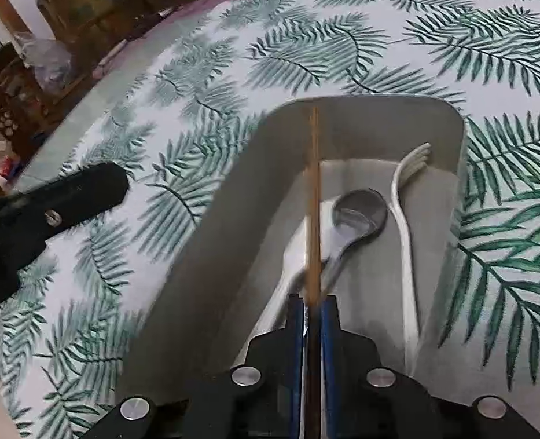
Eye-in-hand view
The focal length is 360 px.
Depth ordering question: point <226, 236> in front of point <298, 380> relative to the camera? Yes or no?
no
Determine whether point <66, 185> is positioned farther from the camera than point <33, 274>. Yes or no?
no
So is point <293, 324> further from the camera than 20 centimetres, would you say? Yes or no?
no
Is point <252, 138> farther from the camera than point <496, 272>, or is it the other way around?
point <252, 138>
